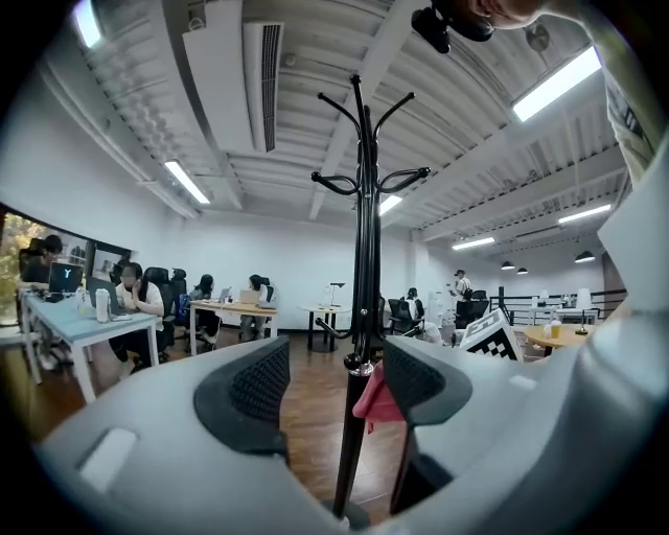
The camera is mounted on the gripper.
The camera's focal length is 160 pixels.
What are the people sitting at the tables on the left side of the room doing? Working at desks
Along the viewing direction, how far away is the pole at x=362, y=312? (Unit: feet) 0.9 ft
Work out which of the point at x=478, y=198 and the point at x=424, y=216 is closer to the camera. the point at x=478, y=198
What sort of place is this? An open-plan office
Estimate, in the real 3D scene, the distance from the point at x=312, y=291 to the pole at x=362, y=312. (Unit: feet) 10.8 ft
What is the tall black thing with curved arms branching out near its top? It is a coat rack.
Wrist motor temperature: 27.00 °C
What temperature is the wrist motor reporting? The wrist motor is reporting 27.00 °C.
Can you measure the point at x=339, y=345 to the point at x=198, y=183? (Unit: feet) 13.8 ft
